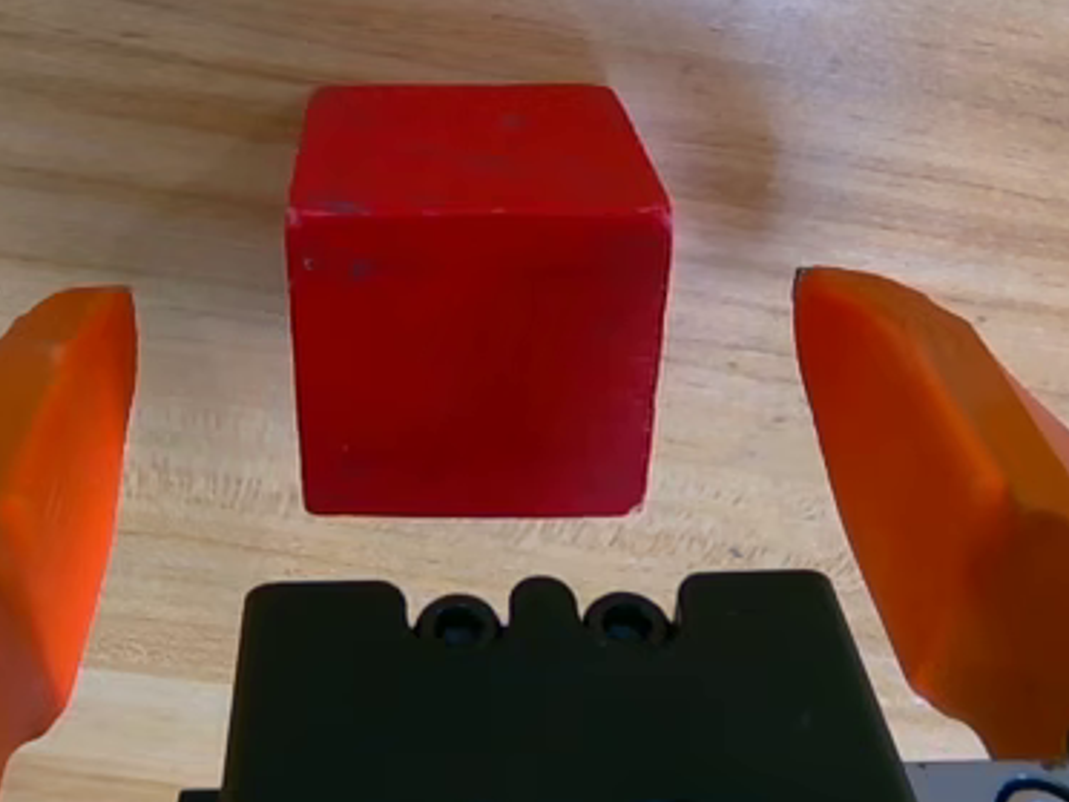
1. How wide should I open the fingers to get around the red cube near (478, 231) in cm? A rough figure will do.
About 4 centimetres.
2. Find the depth of the red cube near (478, 231). Answer in cm. A rough figure will do.
About 11 centimetres.
